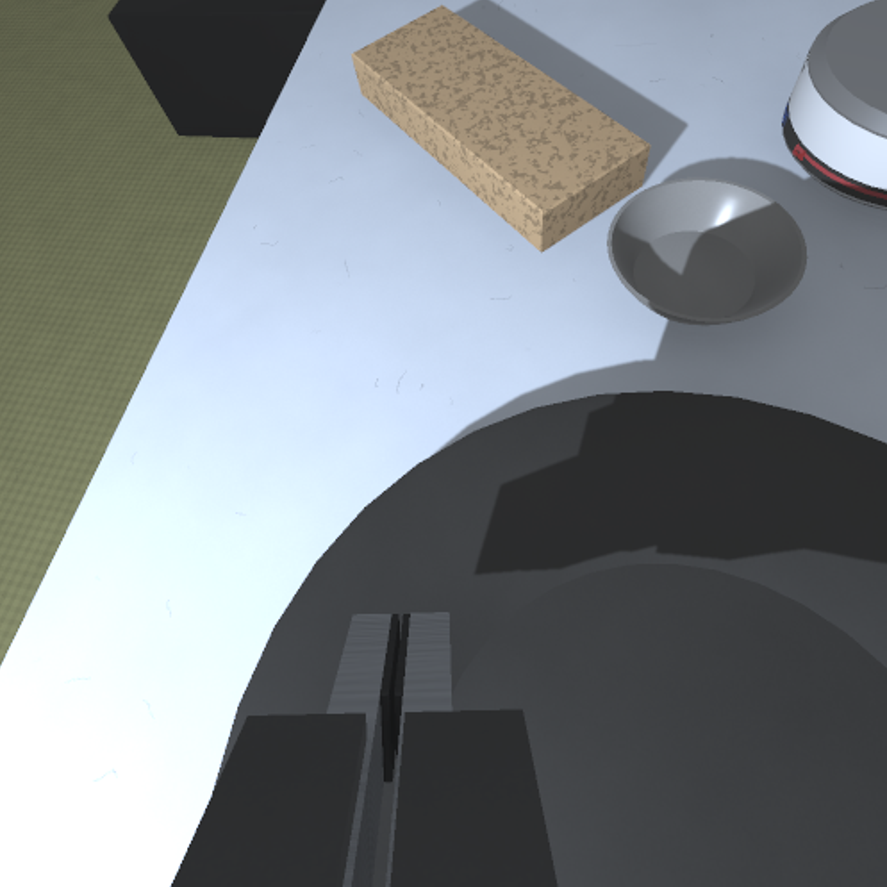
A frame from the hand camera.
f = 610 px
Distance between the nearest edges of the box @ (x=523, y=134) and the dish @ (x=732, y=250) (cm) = 1.3
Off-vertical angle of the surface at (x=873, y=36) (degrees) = 90
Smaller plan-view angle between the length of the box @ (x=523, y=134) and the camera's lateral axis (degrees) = 54
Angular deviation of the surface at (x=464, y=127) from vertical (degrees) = 90
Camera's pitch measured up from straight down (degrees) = 25
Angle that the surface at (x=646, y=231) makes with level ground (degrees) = 55
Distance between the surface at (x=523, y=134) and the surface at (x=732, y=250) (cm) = 9.0
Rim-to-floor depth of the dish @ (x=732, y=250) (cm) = 1.5
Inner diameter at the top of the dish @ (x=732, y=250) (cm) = 6.0
